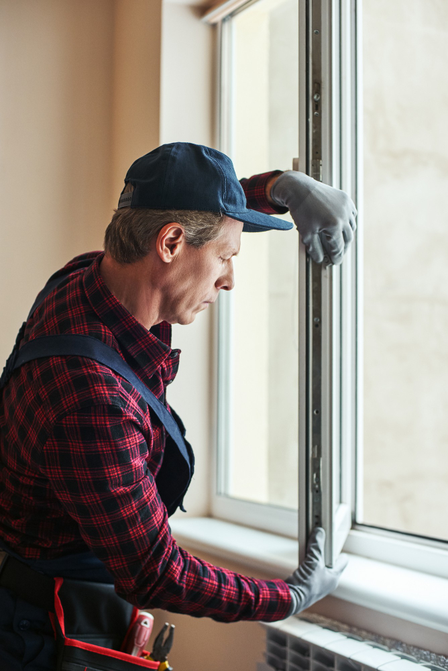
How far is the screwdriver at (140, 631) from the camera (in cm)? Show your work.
Edge pixels: (147, 612), (131, 655)
Physical span parallel to the image plane ≈ 8.1 cm
Apparent span = √((147 - 131)² + (655 - 612)²) = 46 px
Focal length ≈ 560 px
Distance = focal length · physical span / apparent span = 560 · 8.1 / 46 = 98.6 cm
